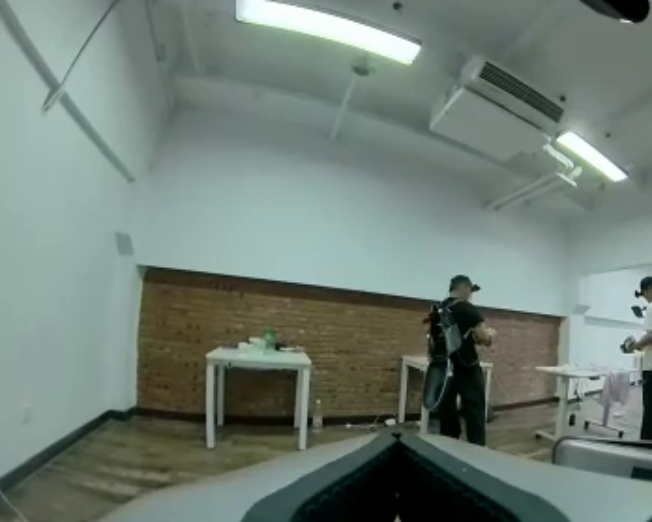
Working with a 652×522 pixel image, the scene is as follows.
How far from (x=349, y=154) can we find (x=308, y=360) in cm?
228.8

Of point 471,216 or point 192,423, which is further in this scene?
point 471,216

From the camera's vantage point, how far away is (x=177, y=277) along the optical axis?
2.789m

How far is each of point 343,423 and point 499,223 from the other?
3.302 m

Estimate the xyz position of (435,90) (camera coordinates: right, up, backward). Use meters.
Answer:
(1.003, 1.733, -2.490)

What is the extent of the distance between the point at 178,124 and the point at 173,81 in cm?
46.2

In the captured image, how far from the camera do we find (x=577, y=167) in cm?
223.6

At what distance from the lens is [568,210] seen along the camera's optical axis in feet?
11.691

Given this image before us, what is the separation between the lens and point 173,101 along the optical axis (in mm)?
2819

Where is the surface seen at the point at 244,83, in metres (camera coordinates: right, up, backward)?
(-0.847, 1.739, -2.631)

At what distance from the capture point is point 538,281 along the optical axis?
11.231ft

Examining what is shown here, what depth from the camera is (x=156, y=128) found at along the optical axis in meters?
2.641

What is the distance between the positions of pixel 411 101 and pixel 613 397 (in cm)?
378.6

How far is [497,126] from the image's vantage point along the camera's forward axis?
6.717 ft

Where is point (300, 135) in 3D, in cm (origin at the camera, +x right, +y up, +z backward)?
(-31.3, 140.9, -315.3)

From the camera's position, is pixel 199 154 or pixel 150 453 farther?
pixel 199 154

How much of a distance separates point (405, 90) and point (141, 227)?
9.418ft

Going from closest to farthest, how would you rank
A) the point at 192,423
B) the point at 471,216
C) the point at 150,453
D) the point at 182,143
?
the point at 150,453 < the point at 192,423 < the point at 182,143 < the point at 471,216

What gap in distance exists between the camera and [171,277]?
278.1 cm

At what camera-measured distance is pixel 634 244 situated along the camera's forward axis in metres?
2.577

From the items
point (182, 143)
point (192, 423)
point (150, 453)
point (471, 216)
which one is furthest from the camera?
point (471, 216)

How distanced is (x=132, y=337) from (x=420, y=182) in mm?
3553
